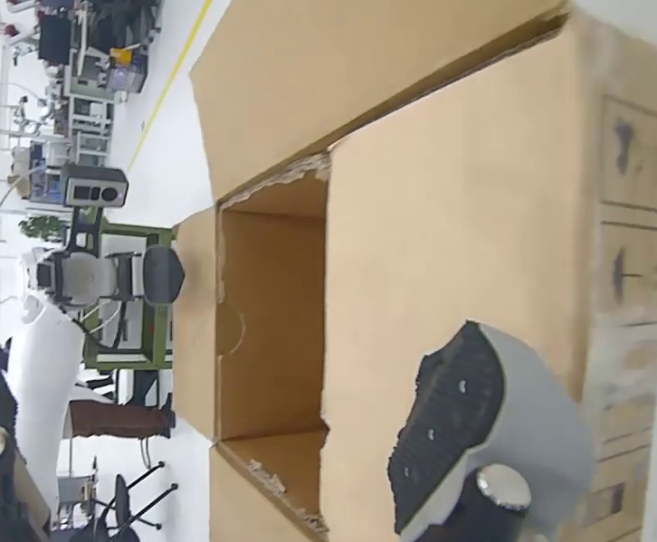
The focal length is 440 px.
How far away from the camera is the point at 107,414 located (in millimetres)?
2903

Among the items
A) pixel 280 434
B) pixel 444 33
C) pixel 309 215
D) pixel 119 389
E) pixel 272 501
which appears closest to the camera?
pixel 444 33

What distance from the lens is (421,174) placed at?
0.648 feet

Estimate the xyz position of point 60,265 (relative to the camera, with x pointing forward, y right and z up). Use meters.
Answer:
(0.360, -0.248, 0.007)

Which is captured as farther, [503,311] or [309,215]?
[309,215]

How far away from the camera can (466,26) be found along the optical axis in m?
0.18

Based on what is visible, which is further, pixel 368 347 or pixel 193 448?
pixel 193 448

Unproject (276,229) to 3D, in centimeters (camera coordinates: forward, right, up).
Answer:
(48.9, -6.0, 4.5)

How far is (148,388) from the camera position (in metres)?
3.47

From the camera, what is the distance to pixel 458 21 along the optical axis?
18.2cm

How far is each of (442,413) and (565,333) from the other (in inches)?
3.03

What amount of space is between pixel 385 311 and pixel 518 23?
0.381 feet

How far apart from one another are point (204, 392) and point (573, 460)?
1.332 feet

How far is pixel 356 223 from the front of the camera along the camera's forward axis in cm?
22.8

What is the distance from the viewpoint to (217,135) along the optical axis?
14.80 inches

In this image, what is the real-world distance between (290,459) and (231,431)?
85 millimetres

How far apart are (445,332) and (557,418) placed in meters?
0.10

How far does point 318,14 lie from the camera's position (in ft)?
0.81

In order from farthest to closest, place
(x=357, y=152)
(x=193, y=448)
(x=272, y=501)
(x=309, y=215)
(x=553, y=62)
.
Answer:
(x=193, y=448) → (x=309, y=215) → (x=272, y=501) → (x=357, y=152) → (x=553, y=62)

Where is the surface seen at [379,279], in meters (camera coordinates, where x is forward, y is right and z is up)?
(0.213, 0.022, -0.005)

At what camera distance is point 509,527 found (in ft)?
0.23

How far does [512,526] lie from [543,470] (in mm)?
13

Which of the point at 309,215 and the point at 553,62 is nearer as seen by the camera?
the point at 553,62
